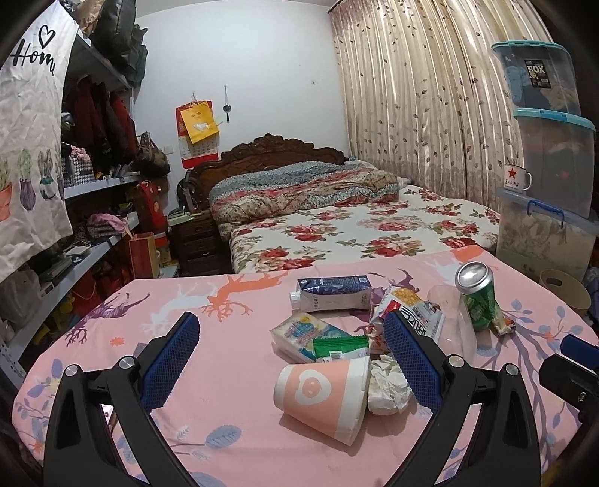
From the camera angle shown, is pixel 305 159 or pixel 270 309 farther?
pixel 305 159

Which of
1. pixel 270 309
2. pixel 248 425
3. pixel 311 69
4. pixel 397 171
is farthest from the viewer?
pixel 311 69

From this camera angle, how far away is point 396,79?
1409 mm

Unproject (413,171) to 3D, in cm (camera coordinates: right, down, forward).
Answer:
(99.4, -66.1, 164.1)

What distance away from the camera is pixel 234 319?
379 mm

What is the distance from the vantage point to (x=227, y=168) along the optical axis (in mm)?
2096

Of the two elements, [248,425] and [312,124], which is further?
[312,124]

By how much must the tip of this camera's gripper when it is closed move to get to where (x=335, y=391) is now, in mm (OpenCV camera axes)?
(36, 87, 41)

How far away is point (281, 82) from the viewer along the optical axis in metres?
1.989

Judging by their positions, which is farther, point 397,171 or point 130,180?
point 397,171

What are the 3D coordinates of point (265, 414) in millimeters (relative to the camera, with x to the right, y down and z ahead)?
(-31, 177, 204)

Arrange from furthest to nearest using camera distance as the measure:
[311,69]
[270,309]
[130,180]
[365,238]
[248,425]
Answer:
[311,69] > [130,180] > [365,238] > [270,309] > [248,425]

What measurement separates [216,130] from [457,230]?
214.5cm

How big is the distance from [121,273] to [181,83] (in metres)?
1.926

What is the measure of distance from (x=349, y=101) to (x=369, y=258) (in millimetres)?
2245

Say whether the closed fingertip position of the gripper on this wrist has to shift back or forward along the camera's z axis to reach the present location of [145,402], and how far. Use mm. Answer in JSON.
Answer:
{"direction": "back", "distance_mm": 78}

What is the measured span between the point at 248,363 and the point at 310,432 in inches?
5.10

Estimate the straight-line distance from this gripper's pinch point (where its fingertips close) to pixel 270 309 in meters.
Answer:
0.285

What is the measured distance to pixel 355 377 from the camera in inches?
6.85

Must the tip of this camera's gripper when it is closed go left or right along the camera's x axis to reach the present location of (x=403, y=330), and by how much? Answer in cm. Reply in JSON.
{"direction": "right", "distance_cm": 4.9}

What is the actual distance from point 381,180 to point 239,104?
1.596m

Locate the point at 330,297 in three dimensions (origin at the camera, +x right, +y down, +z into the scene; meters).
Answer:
(0.059, 0.073, 0.360)

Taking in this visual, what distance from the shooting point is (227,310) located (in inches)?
16.05

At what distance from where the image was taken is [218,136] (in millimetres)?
2005

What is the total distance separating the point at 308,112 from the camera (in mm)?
2193

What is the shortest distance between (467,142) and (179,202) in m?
2.511

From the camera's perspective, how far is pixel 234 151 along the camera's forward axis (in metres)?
2.085
